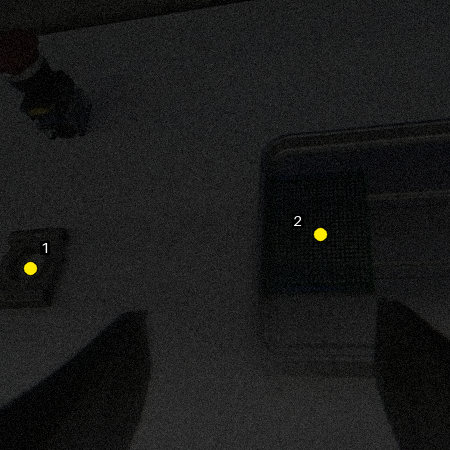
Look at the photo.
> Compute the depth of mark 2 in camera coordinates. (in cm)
27.1
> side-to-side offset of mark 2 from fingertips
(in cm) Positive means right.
3.6
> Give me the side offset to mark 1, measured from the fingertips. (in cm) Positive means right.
-14.9
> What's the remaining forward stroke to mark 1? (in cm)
17.3
